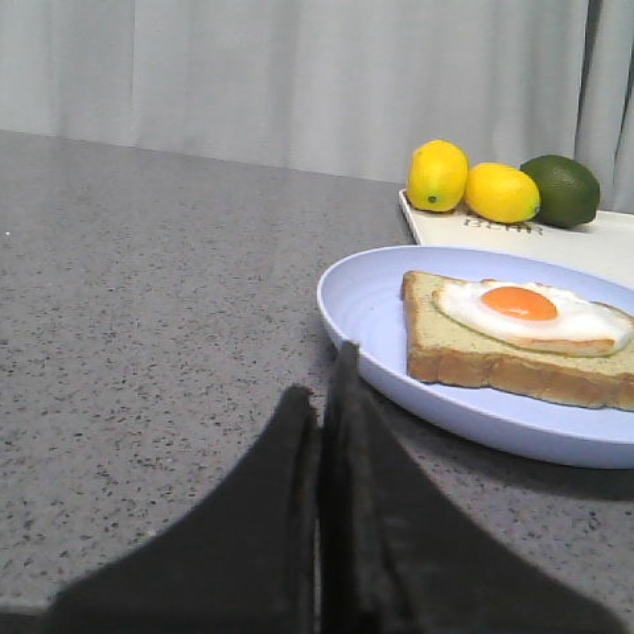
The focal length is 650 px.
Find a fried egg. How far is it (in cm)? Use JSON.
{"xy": [530, 337], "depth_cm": 32.6}
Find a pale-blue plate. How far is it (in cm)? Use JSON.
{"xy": [365, 311], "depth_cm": 38.2}
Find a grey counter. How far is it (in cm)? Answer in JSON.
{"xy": [108, 304], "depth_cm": 37.1}
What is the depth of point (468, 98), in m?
0.747
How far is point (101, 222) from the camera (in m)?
0.505
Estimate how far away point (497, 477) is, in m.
0.268
